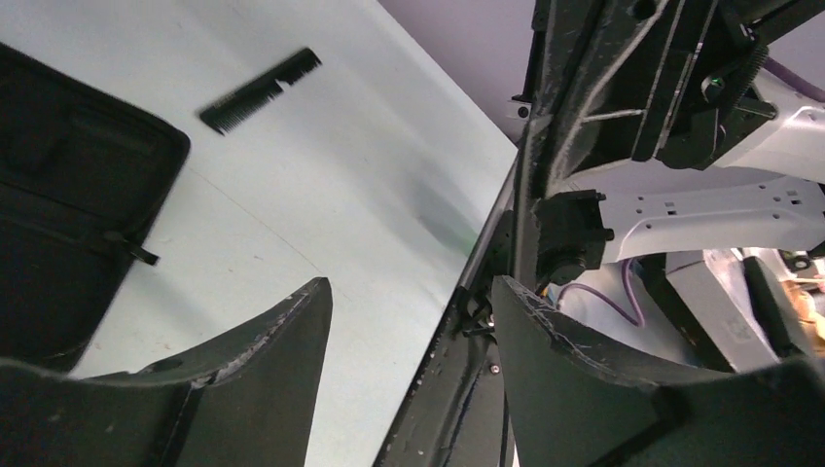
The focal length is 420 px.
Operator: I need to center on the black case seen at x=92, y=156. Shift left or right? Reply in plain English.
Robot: left
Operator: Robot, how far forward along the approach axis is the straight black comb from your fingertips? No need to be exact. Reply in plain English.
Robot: Roughly 290 mm ahead of the tips.
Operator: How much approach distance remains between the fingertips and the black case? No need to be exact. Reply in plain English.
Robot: Around 162 mm to go.
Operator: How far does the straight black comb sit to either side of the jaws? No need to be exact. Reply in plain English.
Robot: Best guess: 172 mm to the left.
